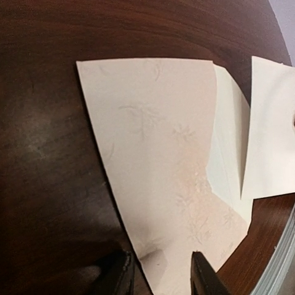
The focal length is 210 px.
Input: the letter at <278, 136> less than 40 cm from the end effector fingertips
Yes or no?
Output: Yes.
